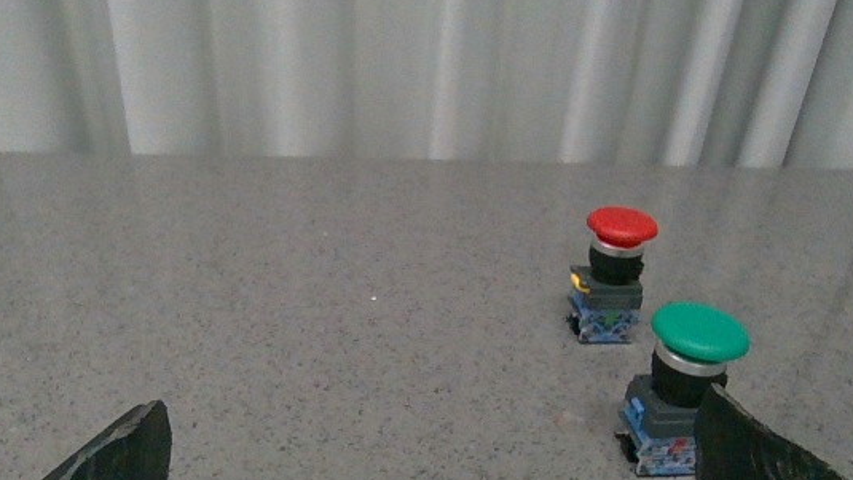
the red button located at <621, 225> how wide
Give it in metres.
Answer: 0.037
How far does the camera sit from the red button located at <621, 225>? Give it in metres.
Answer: 0.352
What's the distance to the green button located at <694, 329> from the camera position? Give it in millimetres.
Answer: 262
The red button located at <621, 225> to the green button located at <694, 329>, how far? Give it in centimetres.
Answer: 10.4
